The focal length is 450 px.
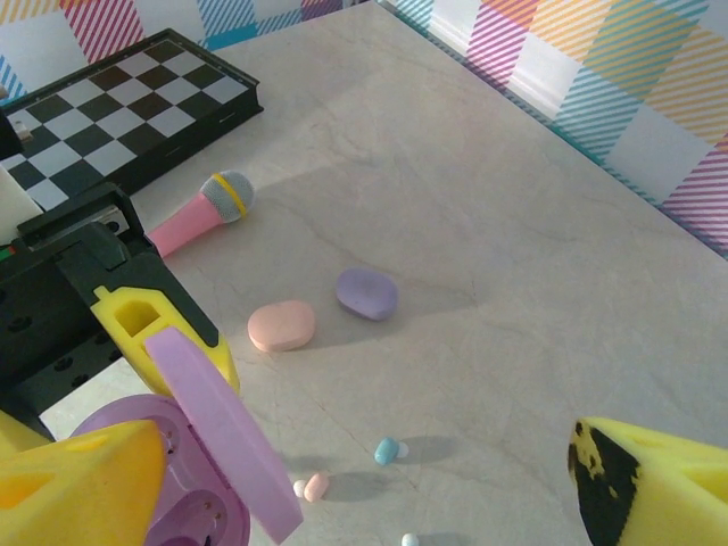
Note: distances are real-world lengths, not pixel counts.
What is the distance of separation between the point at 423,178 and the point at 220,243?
24.6 centimetres

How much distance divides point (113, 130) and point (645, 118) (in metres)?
0.604

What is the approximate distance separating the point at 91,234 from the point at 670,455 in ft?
0.532

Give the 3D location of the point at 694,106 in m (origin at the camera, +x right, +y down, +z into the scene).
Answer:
(0.353, -0.177, 0.465)

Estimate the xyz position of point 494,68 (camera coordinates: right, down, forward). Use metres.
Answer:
(0.197, -0.300, 0.647)

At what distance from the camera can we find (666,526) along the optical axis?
0.216 ft

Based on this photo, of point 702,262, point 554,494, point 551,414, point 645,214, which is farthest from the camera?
point 645,214

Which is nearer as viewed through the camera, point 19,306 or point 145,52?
point 19,306

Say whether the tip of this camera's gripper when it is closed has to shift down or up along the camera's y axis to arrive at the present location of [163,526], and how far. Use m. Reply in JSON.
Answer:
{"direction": "down", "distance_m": 0.028}

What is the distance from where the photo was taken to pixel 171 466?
118 millimetres

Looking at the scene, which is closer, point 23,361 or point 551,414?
point 23,361

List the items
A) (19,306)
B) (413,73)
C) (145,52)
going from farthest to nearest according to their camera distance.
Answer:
(413,73) → (145,52) → (19,306)

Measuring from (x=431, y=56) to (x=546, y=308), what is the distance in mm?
440

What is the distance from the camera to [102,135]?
489 mm

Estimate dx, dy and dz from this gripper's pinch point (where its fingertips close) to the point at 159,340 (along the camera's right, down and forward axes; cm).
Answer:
(-4.9, -1.9, 1.3)

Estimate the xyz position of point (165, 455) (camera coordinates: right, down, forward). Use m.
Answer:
(-0.042, 0.039, 0.096)

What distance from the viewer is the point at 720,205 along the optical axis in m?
0.487

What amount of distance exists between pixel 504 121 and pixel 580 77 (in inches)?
3.95

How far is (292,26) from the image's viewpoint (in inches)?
27.62

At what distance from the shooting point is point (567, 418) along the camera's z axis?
0.384m

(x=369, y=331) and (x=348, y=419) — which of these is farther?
(x=369, y=331)

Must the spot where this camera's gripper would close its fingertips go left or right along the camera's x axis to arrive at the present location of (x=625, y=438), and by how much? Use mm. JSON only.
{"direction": "right", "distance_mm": 46}

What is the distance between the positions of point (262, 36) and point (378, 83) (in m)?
0.206

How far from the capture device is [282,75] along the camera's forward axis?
0.631 metres

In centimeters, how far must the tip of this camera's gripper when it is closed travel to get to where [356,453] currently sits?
29.1

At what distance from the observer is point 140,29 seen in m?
0.630

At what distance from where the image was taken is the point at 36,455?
0.246 ft
